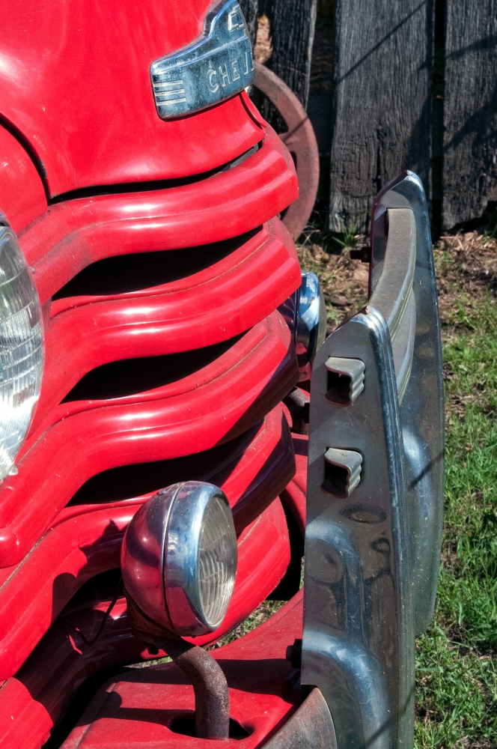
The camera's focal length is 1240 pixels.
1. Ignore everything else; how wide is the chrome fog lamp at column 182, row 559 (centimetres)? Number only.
14.7
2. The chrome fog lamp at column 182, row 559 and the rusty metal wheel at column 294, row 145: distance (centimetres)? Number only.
187.6
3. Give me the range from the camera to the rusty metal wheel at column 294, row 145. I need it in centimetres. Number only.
289.8
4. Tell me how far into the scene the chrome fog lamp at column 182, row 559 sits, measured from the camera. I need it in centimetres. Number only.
116.9
